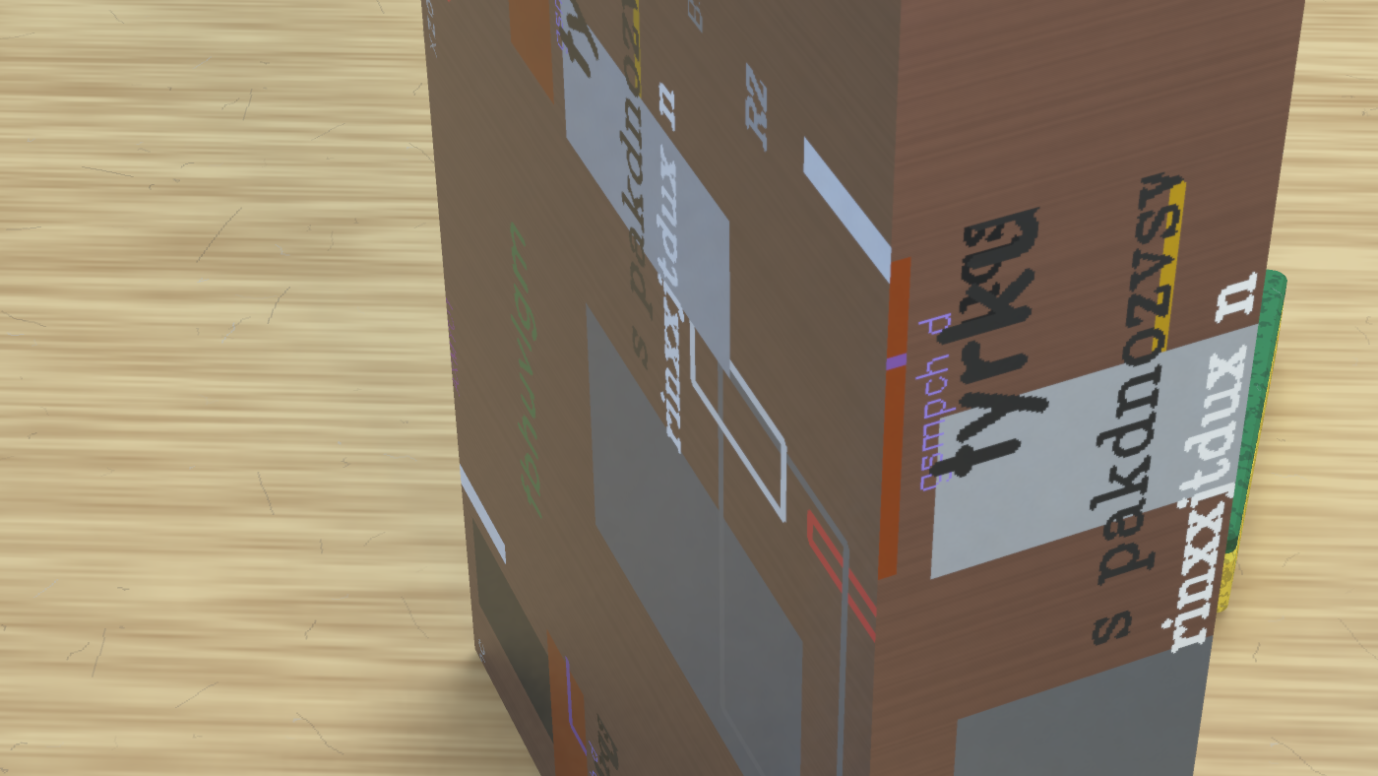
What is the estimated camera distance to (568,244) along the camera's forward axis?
500 mm

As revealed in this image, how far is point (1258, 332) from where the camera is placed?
701 mm

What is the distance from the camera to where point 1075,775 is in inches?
17.57

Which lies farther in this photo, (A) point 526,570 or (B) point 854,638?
(A) point 526,570

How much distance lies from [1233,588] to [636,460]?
22.2 centimetres

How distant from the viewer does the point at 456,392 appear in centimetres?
60.9

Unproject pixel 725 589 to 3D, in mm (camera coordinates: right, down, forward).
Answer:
(6, 32, 468)

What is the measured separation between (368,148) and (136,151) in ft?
0.20

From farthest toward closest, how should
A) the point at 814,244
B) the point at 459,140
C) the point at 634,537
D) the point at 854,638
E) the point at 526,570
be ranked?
the point at 526,570, the point at 459,140, the point at 634,537, the point at 854,638, the point at 814,244

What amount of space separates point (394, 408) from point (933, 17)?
0.39 meters

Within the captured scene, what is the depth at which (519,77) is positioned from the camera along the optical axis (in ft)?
1.64

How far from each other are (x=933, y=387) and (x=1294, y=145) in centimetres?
44.2

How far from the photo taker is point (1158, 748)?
451mm

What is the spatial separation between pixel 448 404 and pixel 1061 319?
35.6 centimetres

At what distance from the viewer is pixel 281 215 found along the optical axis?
782 mm

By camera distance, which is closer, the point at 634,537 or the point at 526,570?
the point at 634,537

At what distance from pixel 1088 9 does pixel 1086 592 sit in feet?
0.33

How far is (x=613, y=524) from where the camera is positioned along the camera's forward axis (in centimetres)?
52.1

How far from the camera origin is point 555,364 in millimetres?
529

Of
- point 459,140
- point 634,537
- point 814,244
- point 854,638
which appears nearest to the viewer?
point 814,244

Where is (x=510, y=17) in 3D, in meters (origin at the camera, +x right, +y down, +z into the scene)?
(-0.030, -0.061, 0.496)

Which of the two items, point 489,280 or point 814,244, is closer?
point 814,244

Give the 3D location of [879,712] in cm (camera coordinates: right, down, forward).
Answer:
(2.7, 4.5, 41.8)
